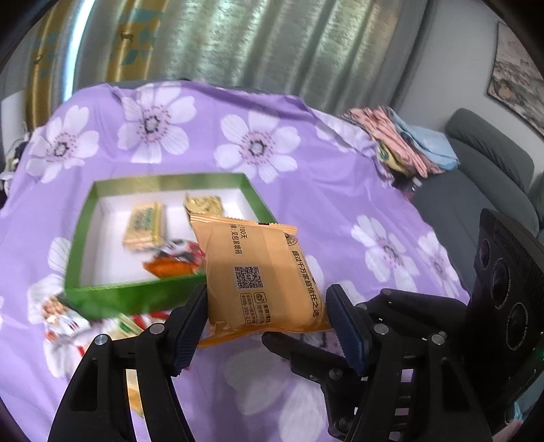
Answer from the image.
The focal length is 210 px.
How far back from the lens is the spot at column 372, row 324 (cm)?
Its depth is about 7.8 centimetres.
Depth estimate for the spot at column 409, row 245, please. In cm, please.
It's about 52.2 centimetres away.
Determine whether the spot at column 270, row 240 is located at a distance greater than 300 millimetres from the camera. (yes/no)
no
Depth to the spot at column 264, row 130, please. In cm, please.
Maybe 53.4 centimetres.
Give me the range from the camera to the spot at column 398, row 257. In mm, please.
About 447 millimetres from the camera.
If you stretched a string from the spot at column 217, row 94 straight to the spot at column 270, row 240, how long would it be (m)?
Just about 0.502 metres.
